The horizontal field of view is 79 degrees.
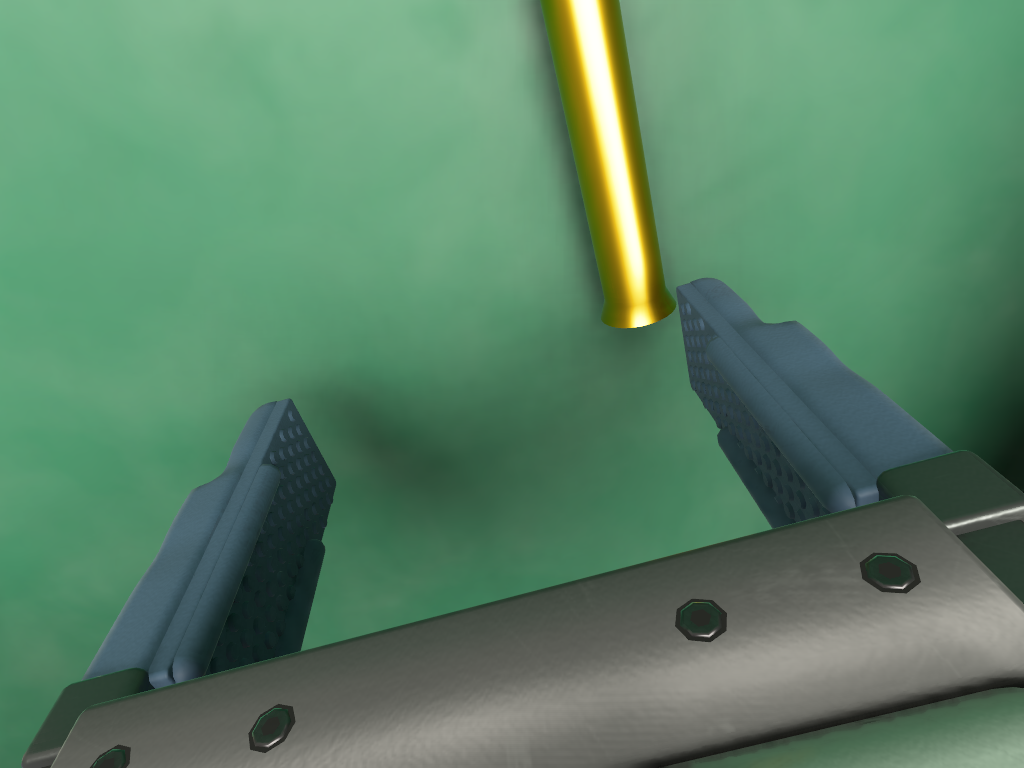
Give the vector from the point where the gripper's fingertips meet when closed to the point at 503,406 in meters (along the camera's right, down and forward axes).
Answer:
(0.002, 0.005, 0.035)

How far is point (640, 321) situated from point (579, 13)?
0.069m

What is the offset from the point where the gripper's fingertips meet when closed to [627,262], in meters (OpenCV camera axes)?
(0.032, -0.031, -0.003)

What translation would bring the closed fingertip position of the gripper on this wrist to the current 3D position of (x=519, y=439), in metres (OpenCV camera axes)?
(0.007, 0.016, 0.041)

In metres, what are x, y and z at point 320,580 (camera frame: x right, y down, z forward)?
(-0.067, 0.069, 0.218)

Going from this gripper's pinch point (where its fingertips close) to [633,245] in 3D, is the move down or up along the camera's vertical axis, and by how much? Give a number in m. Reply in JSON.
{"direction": "up", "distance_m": 0.035}

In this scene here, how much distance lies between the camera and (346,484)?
0.649 ft

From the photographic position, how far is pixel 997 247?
0.175m

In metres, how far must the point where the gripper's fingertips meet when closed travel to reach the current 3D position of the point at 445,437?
0.045

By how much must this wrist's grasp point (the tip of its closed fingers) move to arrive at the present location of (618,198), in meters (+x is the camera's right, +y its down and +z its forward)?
(0.029, -0.044, -0.011)

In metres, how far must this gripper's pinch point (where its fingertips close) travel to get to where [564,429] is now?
0.047

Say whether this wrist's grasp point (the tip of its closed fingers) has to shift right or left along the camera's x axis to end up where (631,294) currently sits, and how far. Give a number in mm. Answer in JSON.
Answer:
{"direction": "right", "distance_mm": 34}

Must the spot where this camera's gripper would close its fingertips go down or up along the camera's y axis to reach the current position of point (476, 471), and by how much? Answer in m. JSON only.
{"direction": "down", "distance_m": 0.027}

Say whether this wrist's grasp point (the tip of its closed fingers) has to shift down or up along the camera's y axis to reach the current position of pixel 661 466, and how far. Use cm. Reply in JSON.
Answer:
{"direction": "down", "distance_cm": 2.6}

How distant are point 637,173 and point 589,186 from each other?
1.1 cm

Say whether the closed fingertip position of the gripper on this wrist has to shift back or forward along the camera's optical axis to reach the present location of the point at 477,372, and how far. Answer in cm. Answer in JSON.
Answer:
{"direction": "forward", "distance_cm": 2.8}

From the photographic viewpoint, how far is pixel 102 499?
0.633 feet

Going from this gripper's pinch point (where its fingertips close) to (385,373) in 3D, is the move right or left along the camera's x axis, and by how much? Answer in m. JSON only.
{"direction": "left", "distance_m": 0.033}

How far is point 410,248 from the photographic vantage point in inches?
6.37
